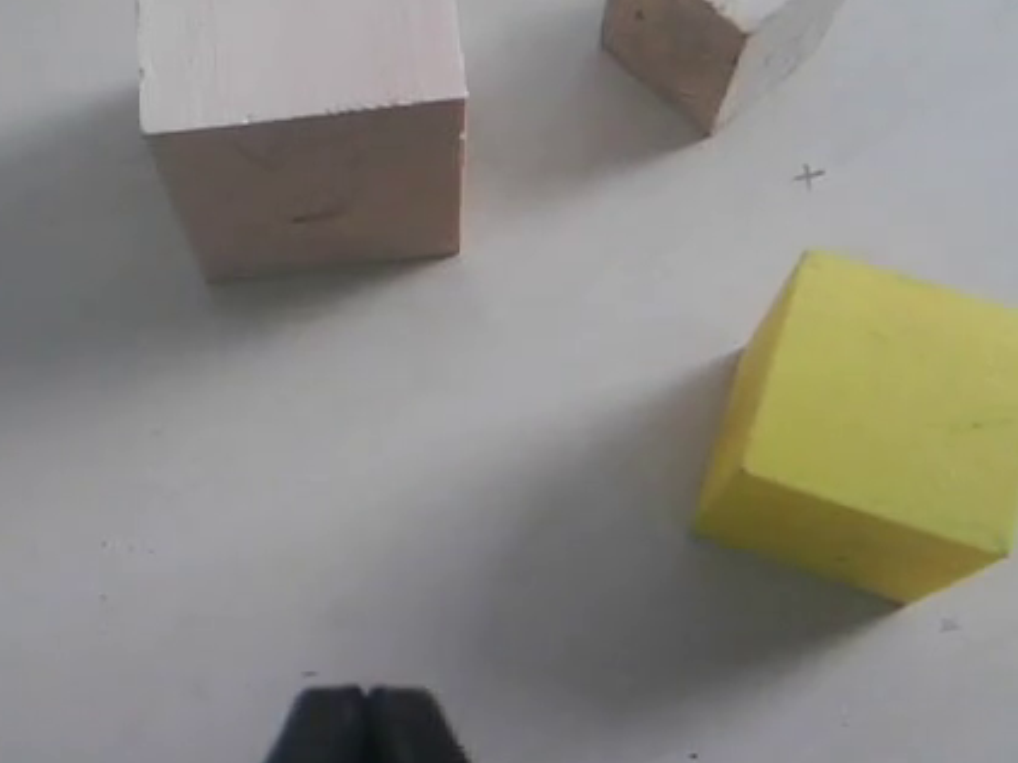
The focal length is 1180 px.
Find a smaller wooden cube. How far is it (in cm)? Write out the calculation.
Location: (725, 15)
Edge pixels: (605, 36), (821, 36)
Size in pixels = 821 - 605 = 216 px
True size ~ 6.1 cm
Depth = focal length * true size / size in pixels = 1180 * 6.1 / 216 = 33.3 cm
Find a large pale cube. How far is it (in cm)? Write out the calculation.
Location: (299, 97)
Edge pixels: (140, 110), (465, 99)
Size in pixels = sqrt((465 - 140)**2 + (110 - 99)**2) = 325 px
True size ~ 7.8 cm
Depth = focal length * true size / size in pixels = 1180 * 7.8 / 325 = 28.3 cm
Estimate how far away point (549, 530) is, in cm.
32.6
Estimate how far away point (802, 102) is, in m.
0.359
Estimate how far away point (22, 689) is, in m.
0.324
